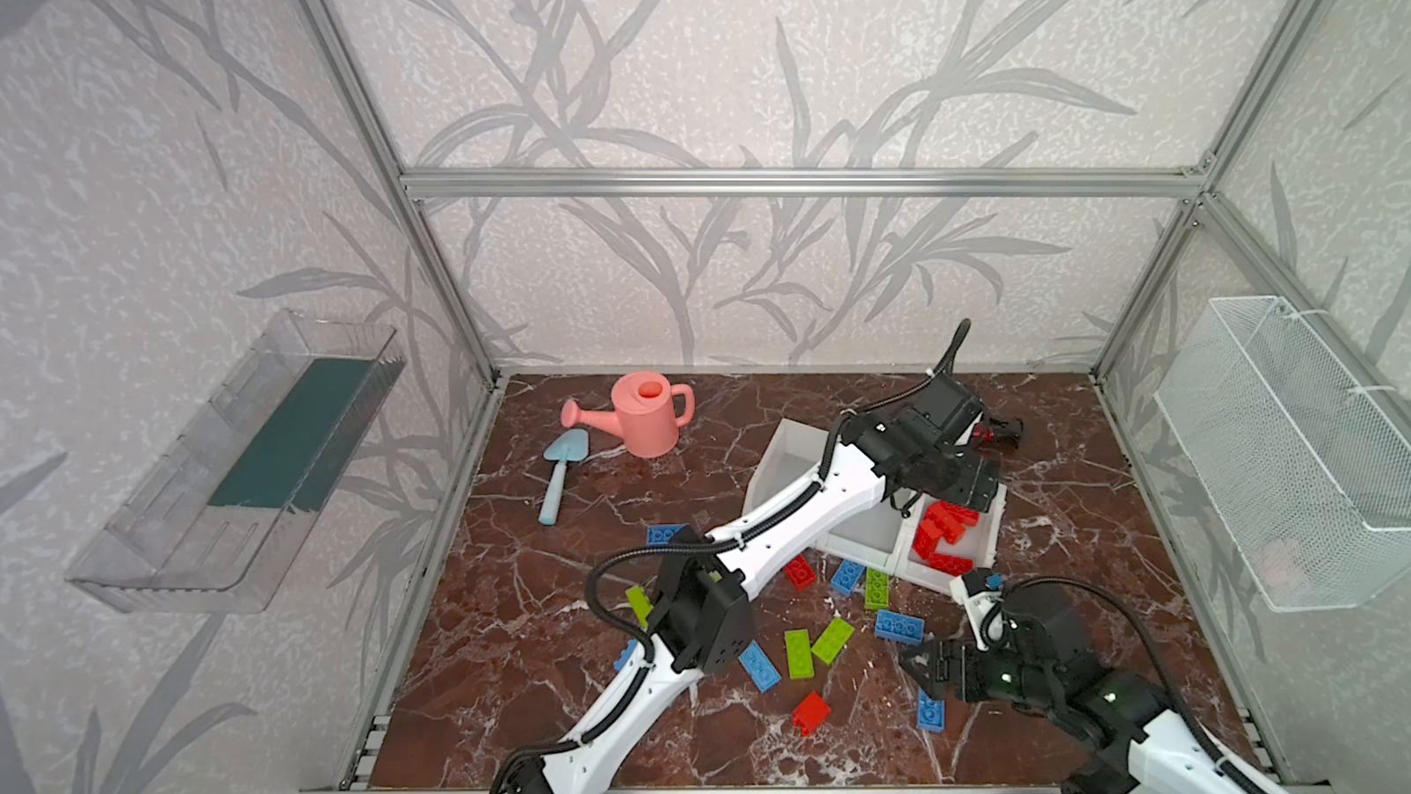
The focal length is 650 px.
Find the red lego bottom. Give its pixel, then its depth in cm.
(813, 710), 81.7 cm
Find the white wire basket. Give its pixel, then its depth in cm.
(1333, 502), 63.0 cm
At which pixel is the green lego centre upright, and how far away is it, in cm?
(799, 653), 88.5 cm
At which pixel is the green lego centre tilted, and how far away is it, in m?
(830, 640), 0.891 m
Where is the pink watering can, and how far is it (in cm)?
(649, 412), 102.6 cm
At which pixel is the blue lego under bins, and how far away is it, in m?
(845, 578), 0.942 m
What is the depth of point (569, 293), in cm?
114.1
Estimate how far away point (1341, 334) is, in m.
0.761
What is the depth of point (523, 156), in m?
0.949
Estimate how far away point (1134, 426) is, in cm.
119.6
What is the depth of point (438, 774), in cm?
79.3
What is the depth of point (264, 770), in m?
0.734
